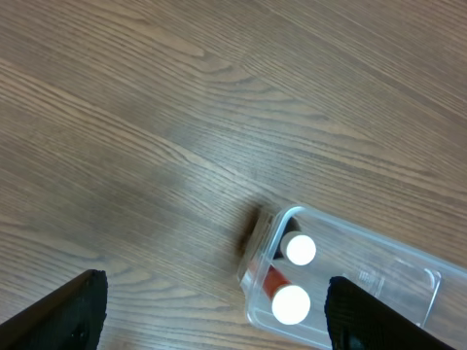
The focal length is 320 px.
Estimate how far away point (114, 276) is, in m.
0.39
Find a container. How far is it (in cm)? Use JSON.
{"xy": [465, 307], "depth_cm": 47.2}
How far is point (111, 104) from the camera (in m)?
0.38
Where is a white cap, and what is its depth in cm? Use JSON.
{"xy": [290, 299], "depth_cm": 27.8}
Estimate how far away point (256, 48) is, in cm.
41.0
